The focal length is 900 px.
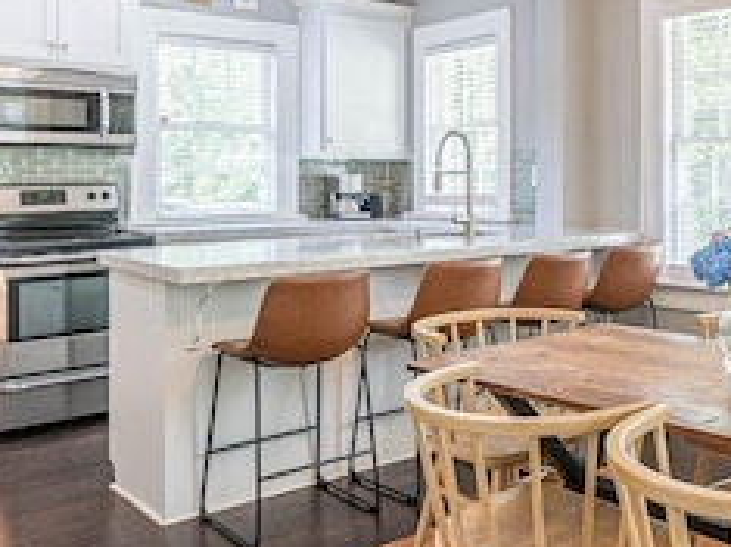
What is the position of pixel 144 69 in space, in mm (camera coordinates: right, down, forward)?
(-1261, -1254, 5866)

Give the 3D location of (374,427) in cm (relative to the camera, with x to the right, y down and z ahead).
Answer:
(8, 65, 411)

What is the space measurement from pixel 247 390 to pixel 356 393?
49cm

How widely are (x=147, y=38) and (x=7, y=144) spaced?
1027mm

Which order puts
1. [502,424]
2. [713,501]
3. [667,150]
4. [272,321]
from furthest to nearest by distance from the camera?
[667,150], [272,321], [502,424], [713,501]

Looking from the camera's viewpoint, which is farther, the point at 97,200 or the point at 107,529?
the point at 97,200

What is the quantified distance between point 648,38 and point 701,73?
0.36 m

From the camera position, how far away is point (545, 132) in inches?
190

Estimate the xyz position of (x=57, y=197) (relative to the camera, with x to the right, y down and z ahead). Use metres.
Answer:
(-1.62, -0.46, 5.60)

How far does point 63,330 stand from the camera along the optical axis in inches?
195

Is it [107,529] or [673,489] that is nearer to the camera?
[673,489]

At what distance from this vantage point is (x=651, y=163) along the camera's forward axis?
14.5 ft

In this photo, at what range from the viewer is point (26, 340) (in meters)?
4.88

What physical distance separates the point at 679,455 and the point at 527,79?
2722 millimetres

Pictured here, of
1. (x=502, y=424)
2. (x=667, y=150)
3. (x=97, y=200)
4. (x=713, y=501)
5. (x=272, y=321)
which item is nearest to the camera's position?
(x=713, y=501)

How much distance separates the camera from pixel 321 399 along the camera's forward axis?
12.9ft

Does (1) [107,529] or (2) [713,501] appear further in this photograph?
(1) [107,529]

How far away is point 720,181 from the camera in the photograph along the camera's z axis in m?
4.12

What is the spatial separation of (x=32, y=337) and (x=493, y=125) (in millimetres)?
2827

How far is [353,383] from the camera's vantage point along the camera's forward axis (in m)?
4.02

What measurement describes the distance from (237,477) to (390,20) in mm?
3730

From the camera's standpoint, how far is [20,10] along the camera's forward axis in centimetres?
529

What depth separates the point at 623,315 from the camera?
4.59 m
